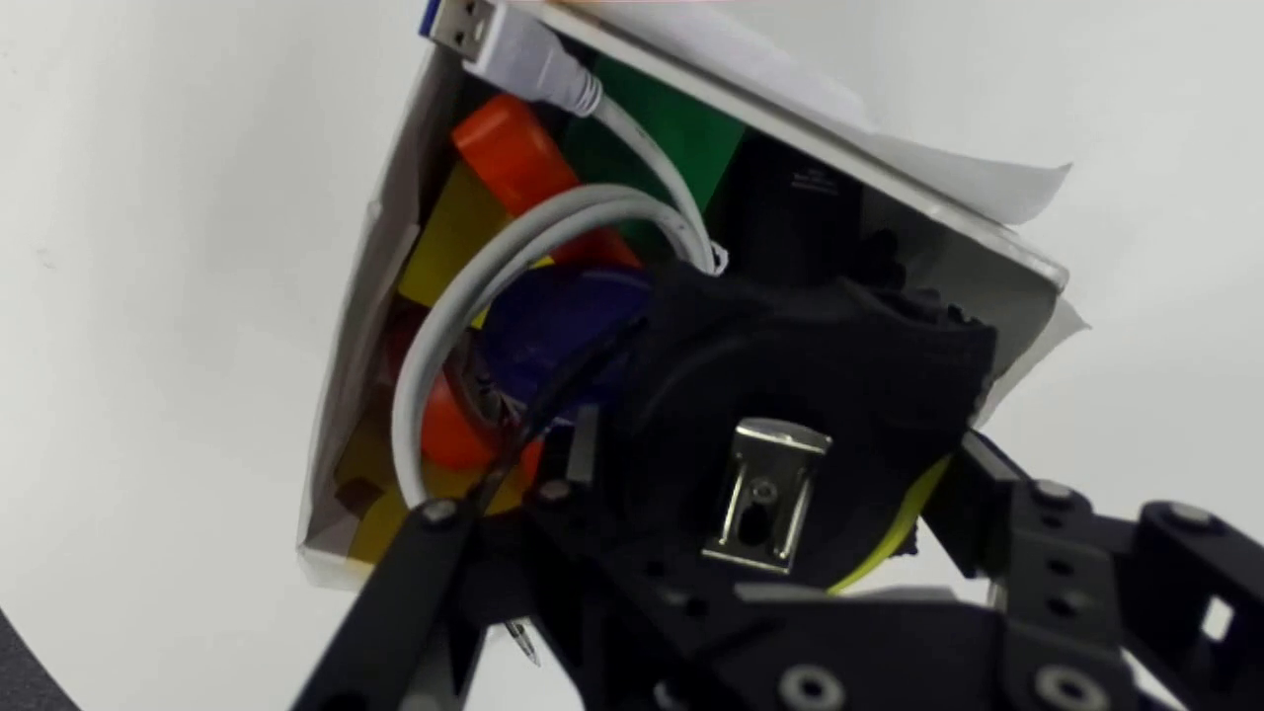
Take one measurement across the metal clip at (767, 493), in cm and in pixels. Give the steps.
Physical size ≈ 3.2 cm
Opposite edges: (747, 566), (787, 422)
Apparent size = √((787 - 747)² + (566 - 422)²) = 149 px
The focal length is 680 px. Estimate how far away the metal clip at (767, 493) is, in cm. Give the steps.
Distance = focal length · physical size / apparent size = 680 · 3.2 / 149 = 14.6 cm
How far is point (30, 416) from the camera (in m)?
0.30
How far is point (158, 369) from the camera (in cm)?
28.9
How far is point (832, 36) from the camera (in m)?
0.24
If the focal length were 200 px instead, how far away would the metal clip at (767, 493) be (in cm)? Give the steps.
Distance = focal length · physical size / apparent size = 200 · 3.2 / 149 = 4.3 cm
